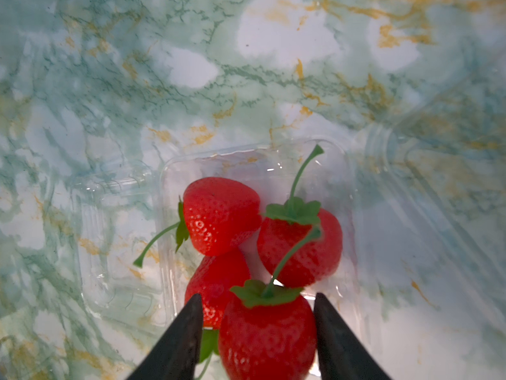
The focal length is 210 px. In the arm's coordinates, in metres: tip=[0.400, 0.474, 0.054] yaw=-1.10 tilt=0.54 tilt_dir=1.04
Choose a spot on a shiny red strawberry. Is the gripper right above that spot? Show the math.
Shiny red strawberry: at (221, 272)
Going straight down, the gripper lands at: (252, 305)
Error right in the image ≈ -0.021 m
Error up in the image ≈ 0.007 m
Image right, in the arm's axes = (cos(yaw), sin(yaw)) = (cos(-1.10), sin(-1.10)) = (0.454, -0.891)
Image up, in the arm's axes = (-sin(yaw), cos(yaw)) = (0.891, 0.454)
Move = error right × image right + error up × image up = -0.021 × (0.454, -0.891) + 0.007 × (0.891, 0.454) = (-0.003, 0.022) m
Target = tip + move = (0.400, 0.474) + (-0.003, 0.022) = (0.397, 0.496) m
Length of the move = √((-0.003)² + 0.022²) = 0.022 m
Lined up (within 0.02 m)? 0.022 ≥ 0.02, so no
